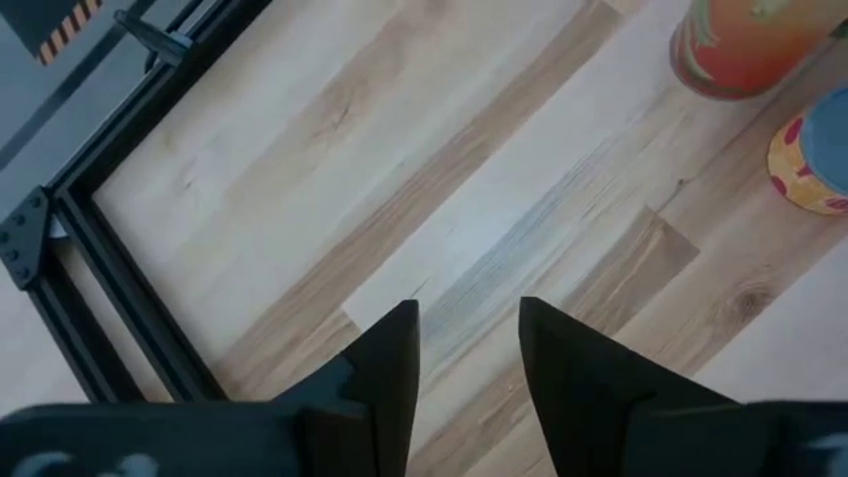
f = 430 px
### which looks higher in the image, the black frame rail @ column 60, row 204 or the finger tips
the black frame rail @ column 60, row 204

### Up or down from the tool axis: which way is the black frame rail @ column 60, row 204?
down

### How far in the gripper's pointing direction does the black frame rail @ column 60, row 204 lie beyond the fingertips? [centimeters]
23.7 cm

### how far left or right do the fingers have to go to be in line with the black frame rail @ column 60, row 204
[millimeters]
left 310 mm

